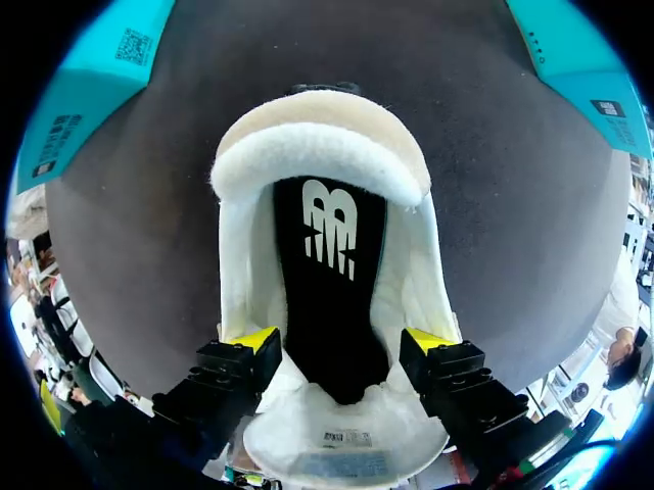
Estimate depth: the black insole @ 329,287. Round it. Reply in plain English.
Approximately 13 centimetres.
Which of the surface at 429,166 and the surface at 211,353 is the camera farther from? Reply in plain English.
I'd go with the surface at 429,166.
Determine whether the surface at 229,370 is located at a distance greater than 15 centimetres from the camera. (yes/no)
No.
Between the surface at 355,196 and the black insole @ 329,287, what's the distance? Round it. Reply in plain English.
roughly 6 centimetres
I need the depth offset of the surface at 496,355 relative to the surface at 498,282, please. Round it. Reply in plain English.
5 centimetres behind.
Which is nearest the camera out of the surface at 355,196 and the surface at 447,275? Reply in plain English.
Going with the surface at 355,196.
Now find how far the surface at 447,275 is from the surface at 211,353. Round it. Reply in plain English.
They're about 19 centimetres apart.
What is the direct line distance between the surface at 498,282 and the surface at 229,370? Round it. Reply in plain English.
I get 24 centimetres.
